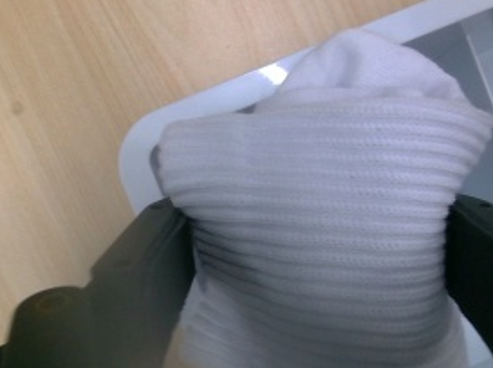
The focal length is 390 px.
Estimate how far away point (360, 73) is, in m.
0.086
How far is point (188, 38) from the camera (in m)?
0.191
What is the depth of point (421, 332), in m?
0.080
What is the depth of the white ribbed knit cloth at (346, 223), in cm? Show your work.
Physical span ≈ 5.7 cm
Edges: (178, 206), (442, 233)
Span in pixels = √((442 - 178)² + (233 - 206)²) = 265 px
Distance = focal length × physical span / span in pixels = 390 × 5.7 / 265 = 8.4 cm
